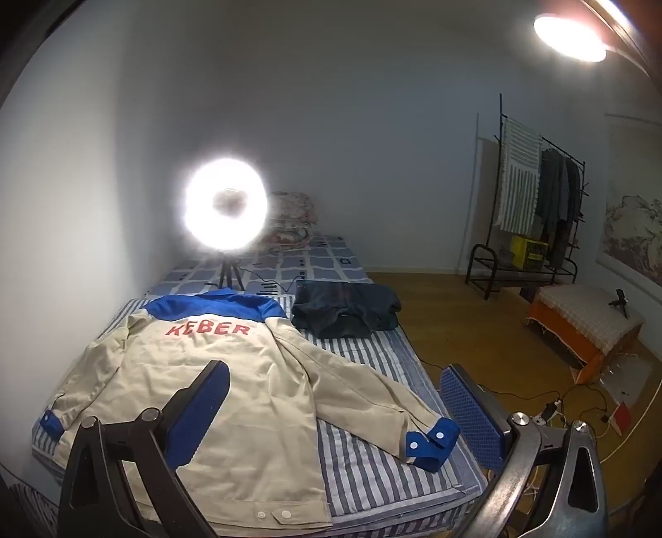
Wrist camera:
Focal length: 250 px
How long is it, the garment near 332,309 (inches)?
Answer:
11.7
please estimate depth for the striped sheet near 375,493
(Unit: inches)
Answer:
10.9
